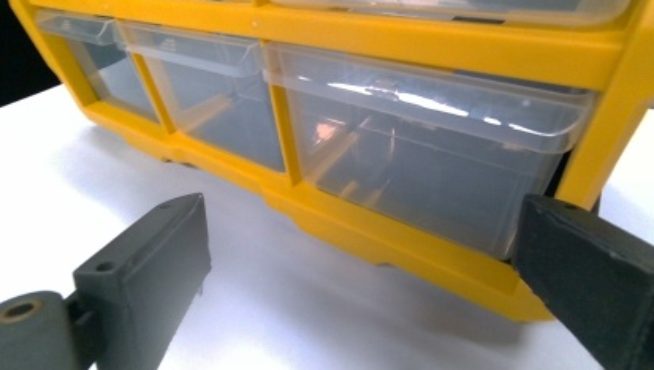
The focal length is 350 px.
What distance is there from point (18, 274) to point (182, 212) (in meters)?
0.192

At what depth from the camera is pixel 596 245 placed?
0.066 metres

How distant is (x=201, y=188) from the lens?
244mm

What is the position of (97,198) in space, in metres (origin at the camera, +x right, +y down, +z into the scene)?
(-0.164, 0.010, 0.246)

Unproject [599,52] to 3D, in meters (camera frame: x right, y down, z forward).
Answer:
(0.064, -0.031, 0.080)

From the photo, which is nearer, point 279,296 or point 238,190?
point 279,296

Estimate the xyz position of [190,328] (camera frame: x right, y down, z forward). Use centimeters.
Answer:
(-6.5, 6.9, 16.4)

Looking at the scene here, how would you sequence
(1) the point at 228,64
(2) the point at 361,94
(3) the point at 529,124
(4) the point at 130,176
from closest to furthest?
(3) the point at 529,124
(2) the point at 361,94
(1) the point at 228,64
(4) the point at 130,176

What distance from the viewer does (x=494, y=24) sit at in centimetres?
9.5

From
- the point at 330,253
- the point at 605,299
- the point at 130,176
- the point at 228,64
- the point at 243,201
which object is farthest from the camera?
the point at 130,176

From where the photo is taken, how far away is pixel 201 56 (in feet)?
0.540

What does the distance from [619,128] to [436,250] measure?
8.8 cm

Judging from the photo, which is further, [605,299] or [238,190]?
[238,190]

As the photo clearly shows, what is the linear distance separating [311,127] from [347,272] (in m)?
0.077

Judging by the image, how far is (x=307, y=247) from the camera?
19.5 centimetres

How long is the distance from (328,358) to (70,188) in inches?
9.19

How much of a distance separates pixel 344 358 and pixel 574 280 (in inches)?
4.05

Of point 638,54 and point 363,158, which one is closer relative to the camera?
point 638,54

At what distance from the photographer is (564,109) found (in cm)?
9.0

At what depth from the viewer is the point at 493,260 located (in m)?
0.147

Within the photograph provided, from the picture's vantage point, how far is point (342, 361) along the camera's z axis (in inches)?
5.76

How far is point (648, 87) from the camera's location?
76mm

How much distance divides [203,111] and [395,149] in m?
0.133
